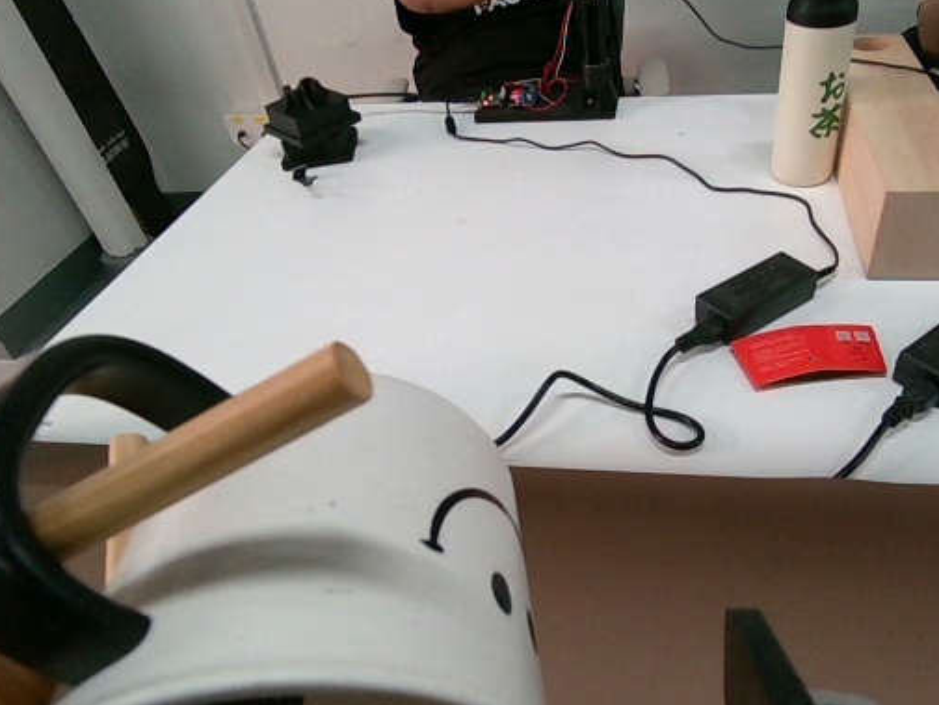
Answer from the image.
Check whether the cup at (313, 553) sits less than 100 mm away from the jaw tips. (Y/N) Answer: Y
